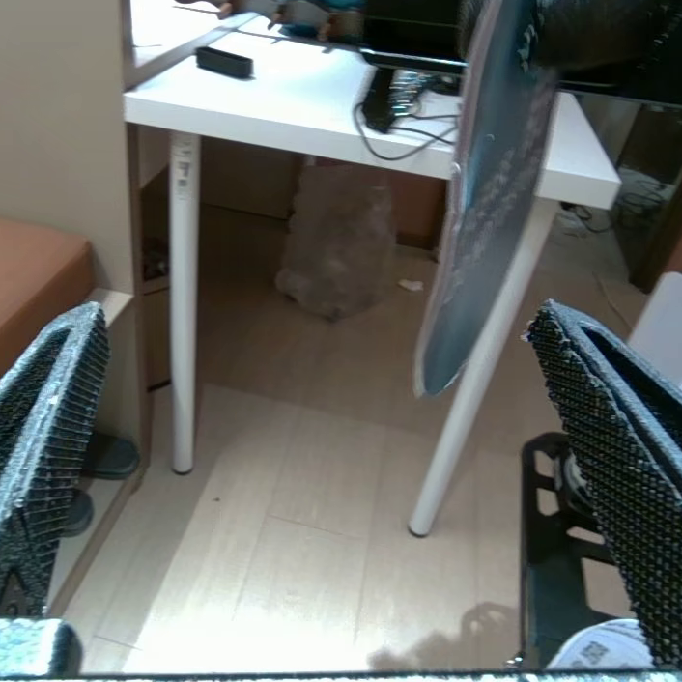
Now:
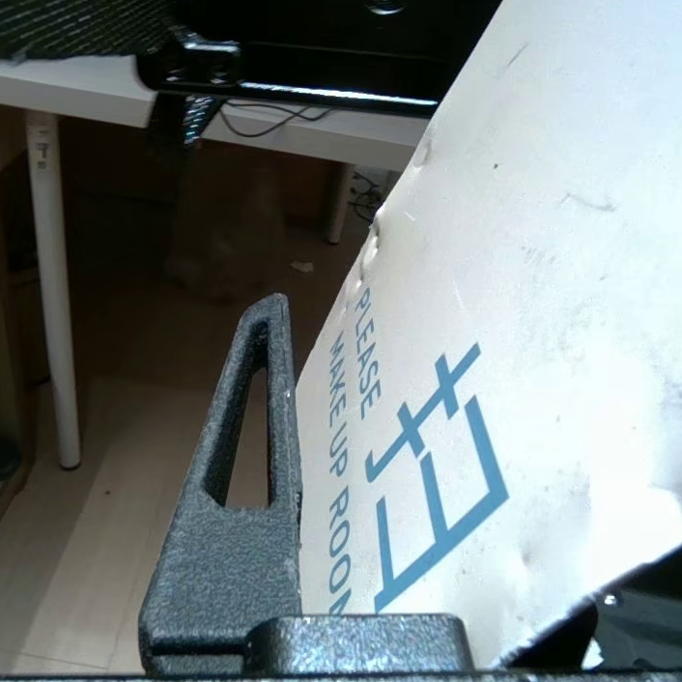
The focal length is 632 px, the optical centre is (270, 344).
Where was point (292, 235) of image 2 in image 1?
[402, 254]
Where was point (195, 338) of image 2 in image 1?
[304, 353]
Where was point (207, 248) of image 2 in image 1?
[318, 265]
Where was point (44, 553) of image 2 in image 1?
[157, 552]
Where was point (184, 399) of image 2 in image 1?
[293, 412]
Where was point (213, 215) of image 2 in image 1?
[326, 233]
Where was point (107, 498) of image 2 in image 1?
[217, 505]
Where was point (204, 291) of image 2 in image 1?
[313, 307]
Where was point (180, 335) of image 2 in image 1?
[289, 349]
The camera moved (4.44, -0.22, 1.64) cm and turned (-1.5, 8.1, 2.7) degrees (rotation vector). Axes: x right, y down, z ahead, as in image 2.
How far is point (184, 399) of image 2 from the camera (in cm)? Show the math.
Match in image 1: (293, 412)
Lens distortion: small
With the camera's turn undone = (293, 412) rotated by (1.5, -8.1, -2.7) degrees = (206, 397)
Shift in x = 206 - 184 = 22 px
Pixels from centre = 206 - 270 = -64 px
Depth = (focal length * move right - pixels from centre * move ahead) / shift = (632 * 4.44 - (-64) * 1.64) / 22 = (2806.08 - (-104.96)) / 22 = 2911.04 / 22 = 132.3 cm
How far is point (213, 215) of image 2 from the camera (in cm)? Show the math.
Match in image 1: (326, 233)
Lens distortion: small
With the camera's turn undone = (326, 233) rotated by (1.5, -8.1, -2.7) degrees = (231, 216)
Shift in x = 231 - 213 = 18 px
Pixels from centre = 231 - 270 = -39 px
Depth = (focal length * move right - pixels from centre * move ahead) / shift = (632 * 4.44 - (-39) * 1.64) / 18 = (2806.08 - (-63.96)) / 18 = 2870.04 / 18 = 159.4 cm
